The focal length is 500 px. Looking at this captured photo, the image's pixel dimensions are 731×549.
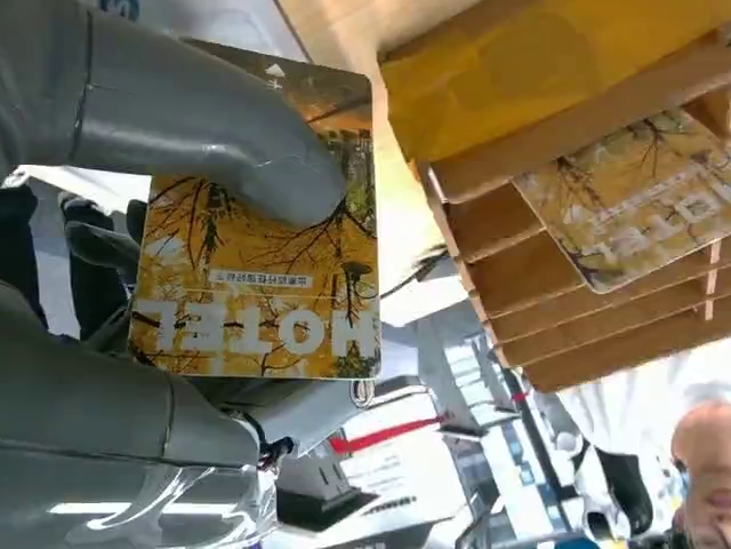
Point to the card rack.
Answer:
(577, 285)

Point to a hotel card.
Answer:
(262, 268)

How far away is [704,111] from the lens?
0.181 m

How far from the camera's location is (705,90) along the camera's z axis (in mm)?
160

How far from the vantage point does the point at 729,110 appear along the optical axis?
0.569ft

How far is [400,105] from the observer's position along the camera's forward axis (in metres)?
0.195

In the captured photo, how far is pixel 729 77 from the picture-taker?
0.514 feet

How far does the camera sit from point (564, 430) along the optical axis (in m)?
1.764
